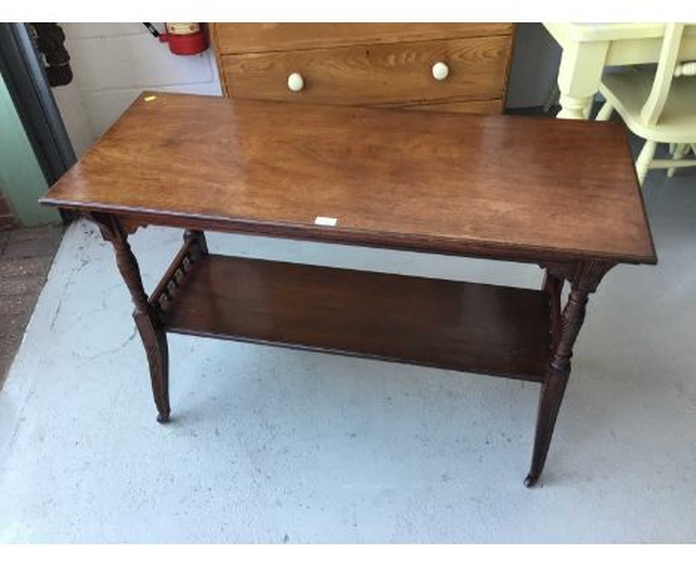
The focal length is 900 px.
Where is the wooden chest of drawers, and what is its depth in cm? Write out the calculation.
Position in the image: (366, 63)
Edge pixels: (217, 60), (509, 66)
Size in pixels = √((509 − 217)² + (66 − 60)²) = 292 px
Physical size ≈ 83.1 cm
Distance = focal length × physical size / size in pixels = 900 × 83.1 / 292 = 256.1 cm
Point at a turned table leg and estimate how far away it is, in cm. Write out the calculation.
Position in the image: (561, 351)
Edge pixels: (531, 485), (582, 262)
Size in pixels = √((582 − 531)² + (485 − 262)²) = 229 px
Physical size ≈ 47.0 cm
Distance = focal length × physical size / size in pixels = 900 × 47.0 / 229 = 184.7 cm
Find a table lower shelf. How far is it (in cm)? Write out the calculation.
Position in the image: (365, 314)
Edge pixels: (174, 293), (549, 335)
Size in pixels = √((549 − 174)² + (335 − 293)²) = 377 px
Physical size ≈ 88.2 cm
Distance = focal length × physical size / size in pixels = 900 × 88.2 / 377 = 210.6 cm
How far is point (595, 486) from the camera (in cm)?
209.2
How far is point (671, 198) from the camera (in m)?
2.874
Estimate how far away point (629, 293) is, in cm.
252.9
